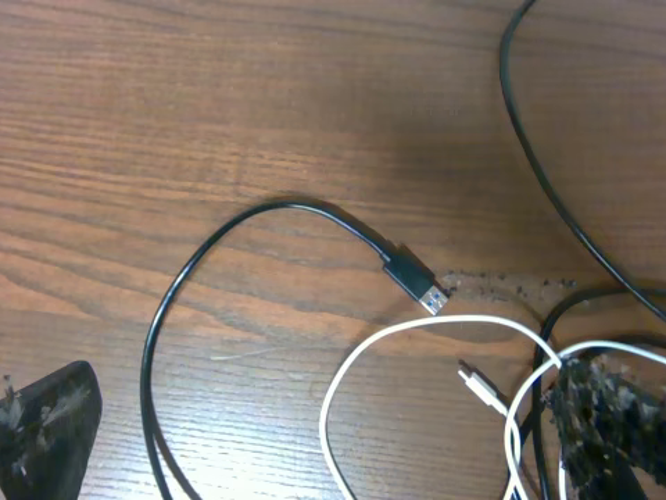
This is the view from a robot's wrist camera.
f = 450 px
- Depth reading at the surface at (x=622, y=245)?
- The surface at (x=622, y=245) sits about 10.4 inches away.
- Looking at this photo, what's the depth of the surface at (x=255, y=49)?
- About 11.5 inches from the camera.
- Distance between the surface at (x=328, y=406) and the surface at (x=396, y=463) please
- About 1.9 inches apart.
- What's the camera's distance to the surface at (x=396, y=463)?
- About 9.9 inches.
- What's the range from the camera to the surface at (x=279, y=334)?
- Somewhere near 10.4 inches.
